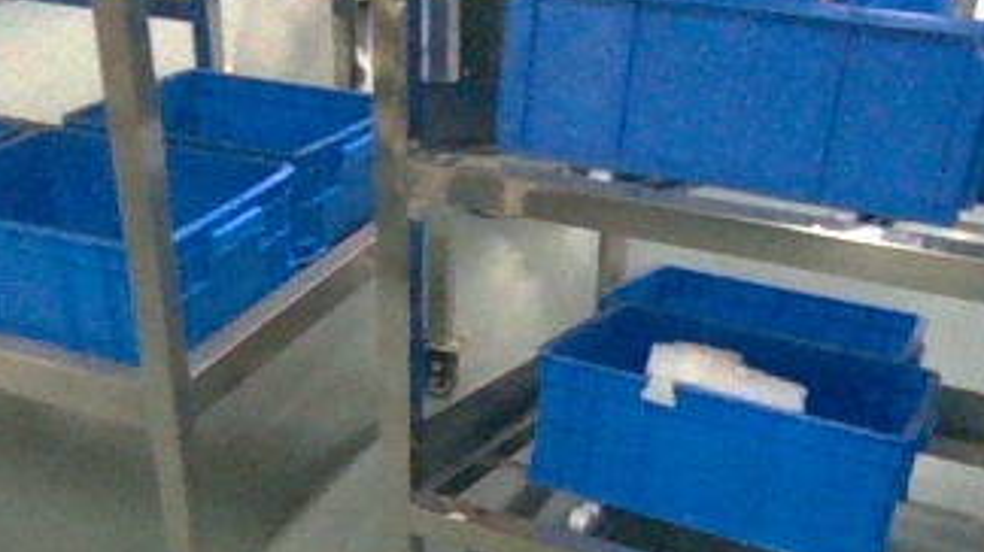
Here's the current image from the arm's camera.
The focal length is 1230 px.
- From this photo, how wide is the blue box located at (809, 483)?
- 0.41 meters
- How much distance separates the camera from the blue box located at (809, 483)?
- 1.32 meters
